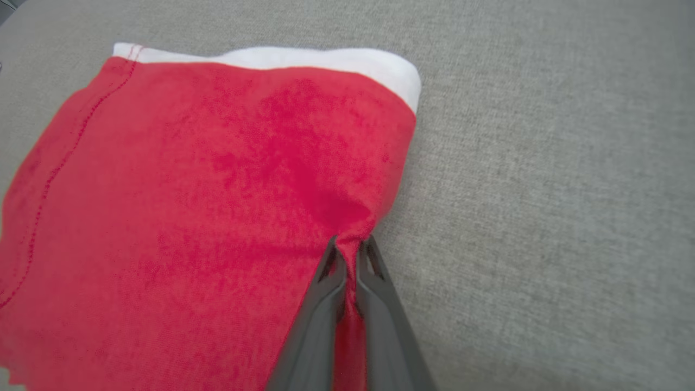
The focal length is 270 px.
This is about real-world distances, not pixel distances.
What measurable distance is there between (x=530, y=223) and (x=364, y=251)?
0.066 meters

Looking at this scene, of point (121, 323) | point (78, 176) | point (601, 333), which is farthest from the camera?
point (78, 176)

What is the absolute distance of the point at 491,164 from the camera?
0.111 m

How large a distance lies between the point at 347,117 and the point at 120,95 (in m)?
0.134

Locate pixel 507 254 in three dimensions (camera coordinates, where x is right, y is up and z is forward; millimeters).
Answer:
(60, -15, 99)

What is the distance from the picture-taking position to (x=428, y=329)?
3.86 inches

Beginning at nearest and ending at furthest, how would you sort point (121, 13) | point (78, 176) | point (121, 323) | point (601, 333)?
point (601, 333), point (121, 323), point (78, 176), point (121, 13)

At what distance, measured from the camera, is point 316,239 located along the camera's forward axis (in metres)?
0.104

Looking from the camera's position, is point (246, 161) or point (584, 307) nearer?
point (584, 307)

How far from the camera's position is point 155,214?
0.119 meters

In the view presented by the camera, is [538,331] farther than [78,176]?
No

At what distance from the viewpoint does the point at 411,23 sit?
150mm

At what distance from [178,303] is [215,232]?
0.032 metres

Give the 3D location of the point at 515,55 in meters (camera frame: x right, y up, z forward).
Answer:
(0.082, 0.078, 0.126)

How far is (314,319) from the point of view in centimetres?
6.4

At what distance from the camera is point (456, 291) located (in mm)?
100

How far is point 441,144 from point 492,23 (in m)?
0.079

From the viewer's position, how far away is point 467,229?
10.5 centimetres

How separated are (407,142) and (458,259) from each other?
5.0 centimetres

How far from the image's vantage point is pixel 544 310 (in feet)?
0.300

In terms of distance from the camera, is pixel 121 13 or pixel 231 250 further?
pixel 121 13

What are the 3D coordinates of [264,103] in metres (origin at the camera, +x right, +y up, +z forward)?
(-0.037, 0.051, 0.120)

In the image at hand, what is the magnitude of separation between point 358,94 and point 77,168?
144 millimetres
